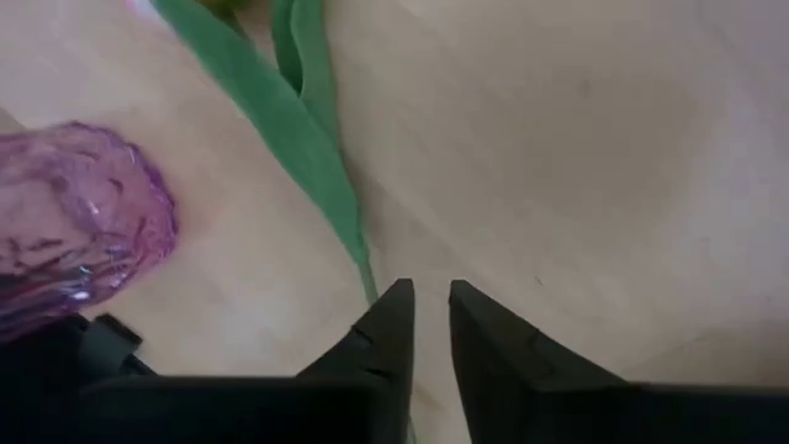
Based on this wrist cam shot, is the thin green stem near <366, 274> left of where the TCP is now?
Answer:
Yes.
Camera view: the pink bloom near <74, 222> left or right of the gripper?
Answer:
Left.
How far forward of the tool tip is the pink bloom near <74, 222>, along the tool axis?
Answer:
3.7 centimeters.
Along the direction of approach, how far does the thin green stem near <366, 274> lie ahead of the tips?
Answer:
4.3 centimeters.
